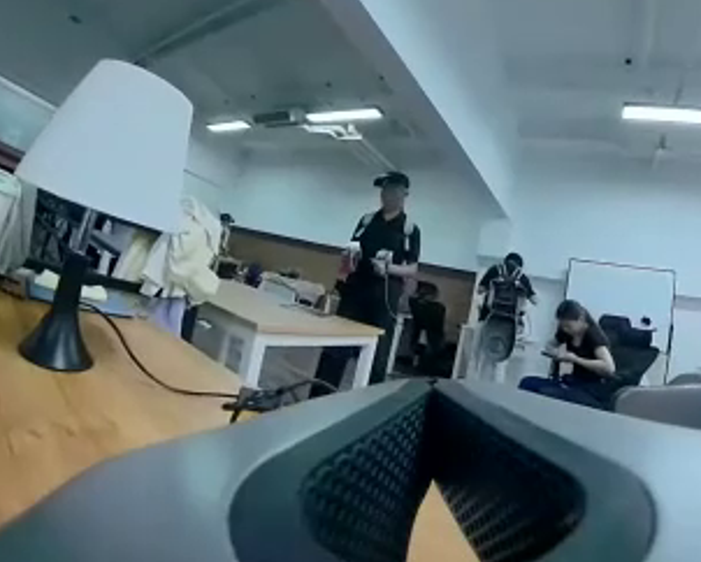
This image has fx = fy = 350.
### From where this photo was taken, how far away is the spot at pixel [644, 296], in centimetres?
293.0

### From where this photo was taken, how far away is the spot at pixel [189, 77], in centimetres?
474.1

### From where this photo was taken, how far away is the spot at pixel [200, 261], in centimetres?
102.2

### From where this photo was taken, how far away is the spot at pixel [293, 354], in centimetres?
392.8

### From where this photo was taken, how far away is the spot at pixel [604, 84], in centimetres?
250.9

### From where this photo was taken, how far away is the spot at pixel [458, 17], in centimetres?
198.3

